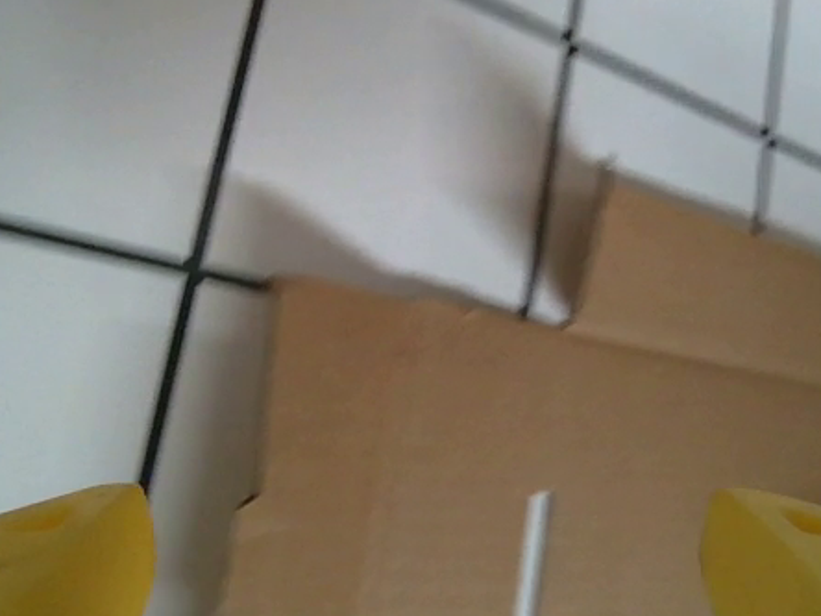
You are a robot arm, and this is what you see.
<question>Is the cardboard at pixel 422,417 inside 20 centimeters of the manipulator's finger tips?</question>
<answer>yes</answer>
